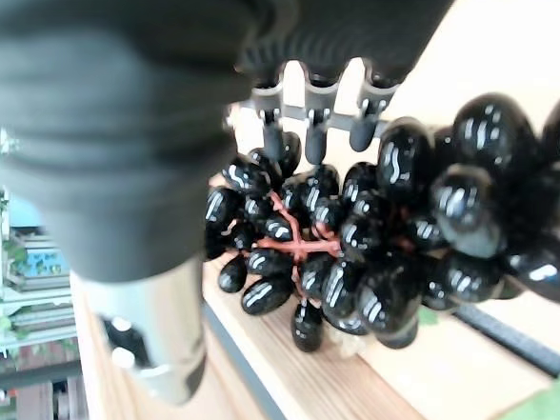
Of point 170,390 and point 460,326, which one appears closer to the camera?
point 170,390

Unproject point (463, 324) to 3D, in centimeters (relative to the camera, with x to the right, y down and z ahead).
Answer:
(8.6, 5.4, 13.8)

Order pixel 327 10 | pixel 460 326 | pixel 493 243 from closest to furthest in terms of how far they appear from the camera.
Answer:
1. pixel 327 10
2. pixel 493 243
3. pixel 460 326

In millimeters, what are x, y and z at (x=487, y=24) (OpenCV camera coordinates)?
(96, -86, 144)

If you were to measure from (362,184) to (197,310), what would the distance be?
0.089 meters

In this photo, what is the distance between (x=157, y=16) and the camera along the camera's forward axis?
0.040m

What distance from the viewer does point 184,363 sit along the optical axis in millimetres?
78

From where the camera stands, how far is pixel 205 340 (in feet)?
0.277

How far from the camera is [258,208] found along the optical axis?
0.506ft

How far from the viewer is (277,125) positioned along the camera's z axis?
0.485 ft

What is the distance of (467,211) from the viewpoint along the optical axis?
0.089 m

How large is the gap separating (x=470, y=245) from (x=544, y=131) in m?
0.044

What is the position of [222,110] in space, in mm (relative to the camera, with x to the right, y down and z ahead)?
(-10, -18, 55)

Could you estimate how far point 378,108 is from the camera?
0.133 metres

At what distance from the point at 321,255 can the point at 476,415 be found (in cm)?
9.8

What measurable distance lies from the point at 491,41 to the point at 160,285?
17.4cm

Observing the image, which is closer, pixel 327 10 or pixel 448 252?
pixel 327 10

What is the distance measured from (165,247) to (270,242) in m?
0.093

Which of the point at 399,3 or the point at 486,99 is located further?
the point at 486,99

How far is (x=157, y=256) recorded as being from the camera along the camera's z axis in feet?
0.199

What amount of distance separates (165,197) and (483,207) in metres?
0.087

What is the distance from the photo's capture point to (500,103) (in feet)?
0.317

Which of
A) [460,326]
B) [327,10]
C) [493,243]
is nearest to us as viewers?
[327,10]
